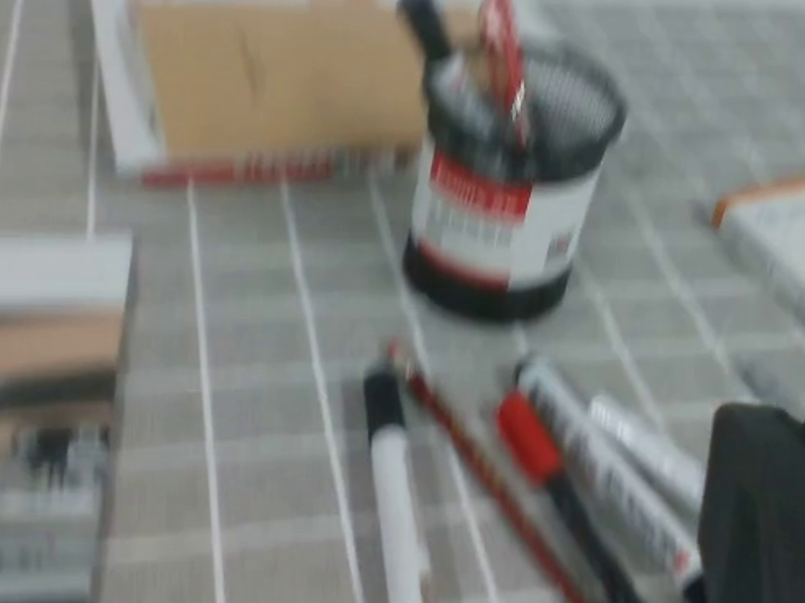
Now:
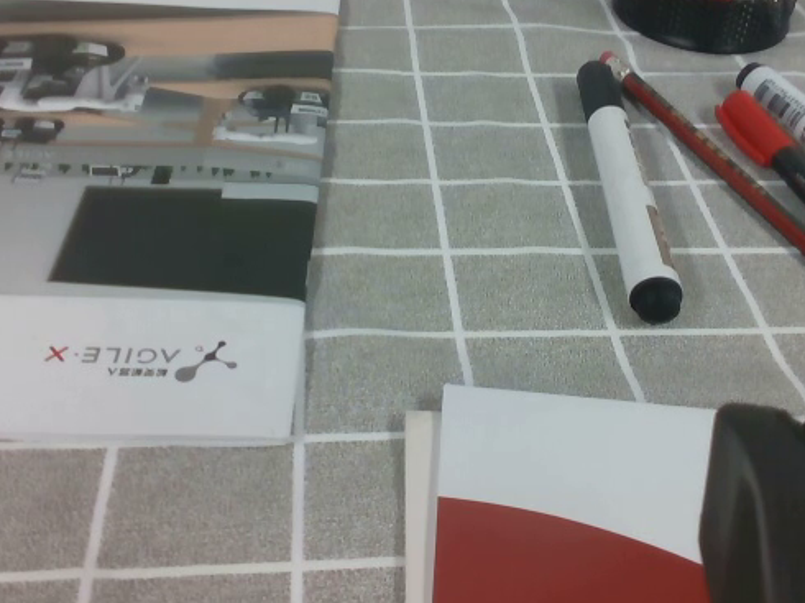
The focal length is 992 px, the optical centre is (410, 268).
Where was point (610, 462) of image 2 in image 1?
out of view
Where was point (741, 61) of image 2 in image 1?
[521, 337]
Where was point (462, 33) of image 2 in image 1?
[253, 318]
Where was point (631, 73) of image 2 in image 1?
[416, 365]
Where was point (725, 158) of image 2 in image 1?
[500, 479]
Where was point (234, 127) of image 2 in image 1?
[4, 485]
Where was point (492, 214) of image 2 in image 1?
[272, 578]
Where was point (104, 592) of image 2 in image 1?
out of view
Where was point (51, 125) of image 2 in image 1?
out of view
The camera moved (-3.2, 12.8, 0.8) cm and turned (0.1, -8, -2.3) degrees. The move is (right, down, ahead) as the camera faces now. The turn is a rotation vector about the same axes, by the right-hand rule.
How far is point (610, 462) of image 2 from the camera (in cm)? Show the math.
Same point in image 1: out of view, so can't triangulate
Depth by eye: about 26.4 cm
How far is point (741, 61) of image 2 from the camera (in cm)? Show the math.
Same point in image 1: (521, 337)
Lens distortion: small
With the camera's turn undone = (521, 337) rotated by (-0.1, 8, 2.3) degrees = (661, 348)
Parallax in y = 348 - 61 = 287 px
Pixels from centre = 348 - 268 = 80 px
Depth = (focal length * move down - pixels from centre * move ahead) / parallax = (992 * 12.8 - 80 * 0.8) / 287 = (12697.6 - 64) / 287 = 12633.6 / 287 = 44.0 cm
